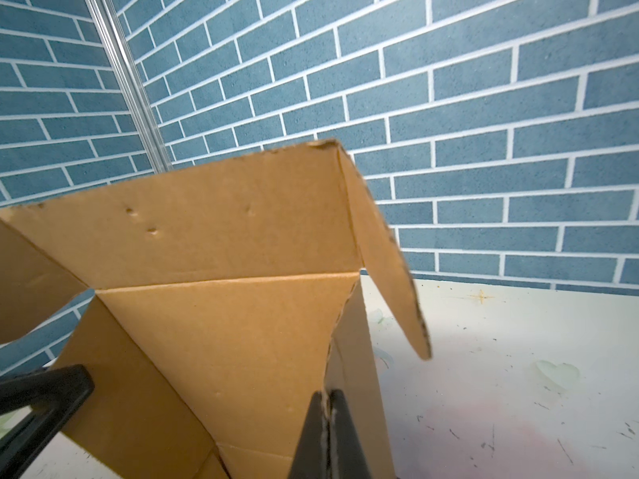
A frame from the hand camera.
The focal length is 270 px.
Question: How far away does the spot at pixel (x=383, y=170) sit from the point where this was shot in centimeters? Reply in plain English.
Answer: The photo places the spot at pixel (x=383, y=170) at a depth of 44.0 cm.

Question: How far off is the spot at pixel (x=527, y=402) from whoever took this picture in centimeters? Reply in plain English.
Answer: The camera sees the spot at pixel (x=527, y=402) at a depth of 24.4 cm.

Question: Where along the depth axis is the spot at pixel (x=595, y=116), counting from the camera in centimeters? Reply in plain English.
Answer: The spot at pixel (x=595, y=116) has a depth from the camera of 30.1 cm.

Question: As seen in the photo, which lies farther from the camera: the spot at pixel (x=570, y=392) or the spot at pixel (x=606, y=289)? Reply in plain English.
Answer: Of the spot at pixel (x=570, y=392) and the spot at pixel (x=606, y=289), the one farther from the camera is the spot at pixel (x=606, y=289).

